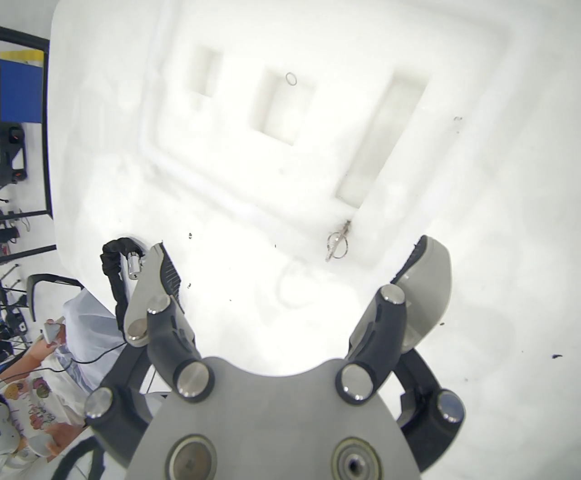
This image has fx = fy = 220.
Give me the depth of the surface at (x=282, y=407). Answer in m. Approx. 0.053 meters
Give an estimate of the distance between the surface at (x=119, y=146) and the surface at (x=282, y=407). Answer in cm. Approx. 42.5 centimeters
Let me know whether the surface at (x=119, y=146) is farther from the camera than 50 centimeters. No
